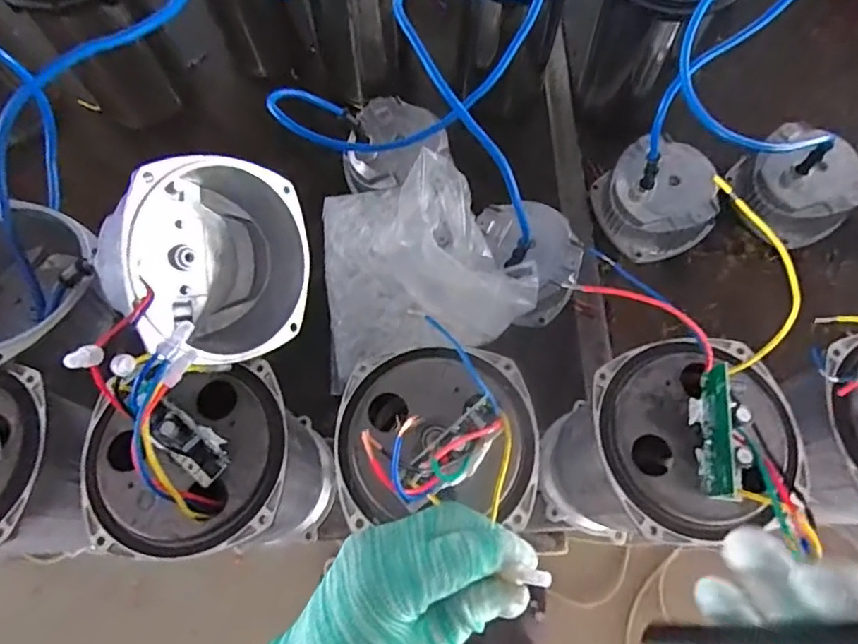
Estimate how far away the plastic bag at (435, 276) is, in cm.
57.4
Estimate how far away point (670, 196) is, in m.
0.608
